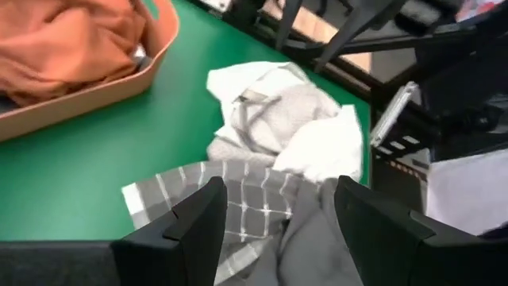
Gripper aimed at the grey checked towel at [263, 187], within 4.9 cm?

no

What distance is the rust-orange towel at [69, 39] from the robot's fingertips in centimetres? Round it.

The gap from the gripper tips to the rust-orange towel at [69, 39] is around 28 cm.

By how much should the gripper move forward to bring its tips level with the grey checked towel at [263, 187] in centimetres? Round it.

In the pointing direction, the distance still to close between the jaws and the grey checked towel at [263, 187] is 21 cm.

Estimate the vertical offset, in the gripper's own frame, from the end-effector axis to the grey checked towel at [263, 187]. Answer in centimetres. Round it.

The gripper's vertical error to the grey checked towel at [263, 187], expressed in its own frame, is 12 cm down.

